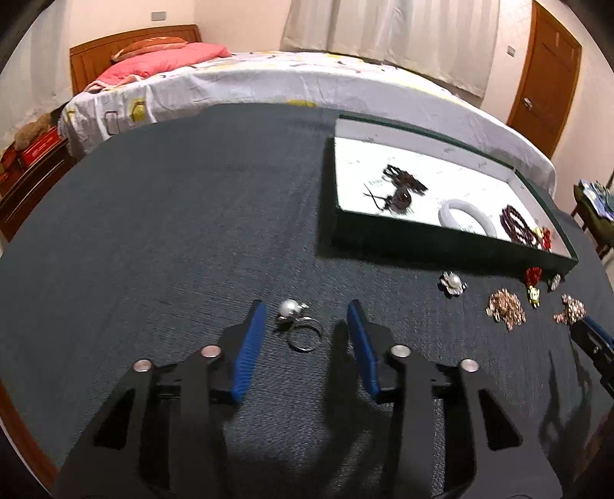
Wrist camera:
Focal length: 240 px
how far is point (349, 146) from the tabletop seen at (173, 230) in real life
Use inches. 9.0
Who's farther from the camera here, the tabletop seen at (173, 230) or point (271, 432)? tabletop seen at (173, 230)
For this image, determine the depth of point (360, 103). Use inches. 18.6
